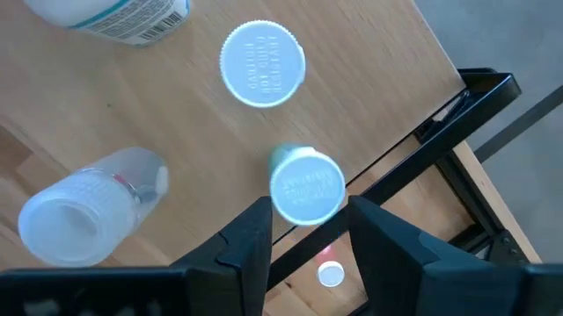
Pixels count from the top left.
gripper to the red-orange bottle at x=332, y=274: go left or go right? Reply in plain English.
I'd say right.
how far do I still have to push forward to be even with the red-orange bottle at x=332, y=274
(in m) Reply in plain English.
0.134 m in the pointing direction.
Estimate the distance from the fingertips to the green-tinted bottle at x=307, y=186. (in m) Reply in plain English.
Estimated at 0.013 m.
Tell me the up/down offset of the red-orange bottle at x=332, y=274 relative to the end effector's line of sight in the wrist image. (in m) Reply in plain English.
A correction of 0.156 m down.
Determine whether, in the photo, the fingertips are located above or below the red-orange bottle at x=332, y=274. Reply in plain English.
The fingertips appear above the red-orange bottle at x=332, y=274 in the photo.
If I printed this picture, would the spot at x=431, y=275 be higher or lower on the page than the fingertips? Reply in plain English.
The spot at x=431, y=275 is lower in the picture.
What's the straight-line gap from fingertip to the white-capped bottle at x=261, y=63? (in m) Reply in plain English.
approx 0.056 m
